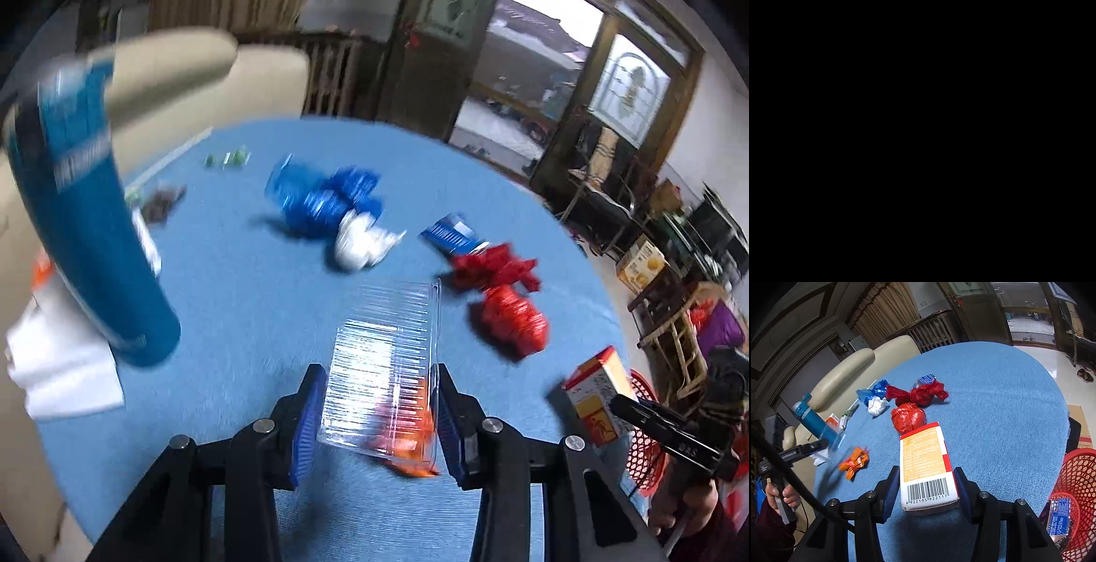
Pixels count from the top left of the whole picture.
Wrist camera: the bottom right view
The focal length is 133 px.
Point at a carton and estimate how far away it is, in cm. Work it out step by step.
Location: (926, 465)
Opposite edges: (899, 475), (950, 464)
Size in the image = sqrt((950 - 899)^2 + (475 - 464)^2) = 52 px
Real size: about 4.4 cm
Distance from the camera = focal length * real size / size in the image = 133 * 4.4 / 52 = 11.3 cm
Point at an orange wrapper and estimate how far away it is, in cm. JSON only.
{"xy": [854, 462], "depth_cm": 23.8}
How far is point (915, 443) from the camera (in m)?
0.13
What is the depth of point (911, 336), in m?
1.86
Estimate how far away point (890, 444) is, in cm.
24.4
